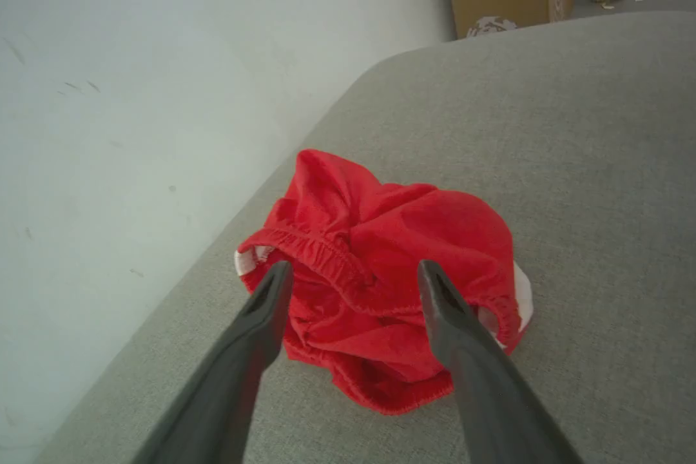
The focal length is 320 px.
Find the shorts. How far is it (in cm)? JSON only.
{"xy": [381, 277], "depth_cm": 17.2}
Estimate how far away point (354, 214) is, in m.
0.199
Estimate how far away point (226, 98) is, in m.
0.496
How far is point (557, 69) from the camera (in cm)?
31.3
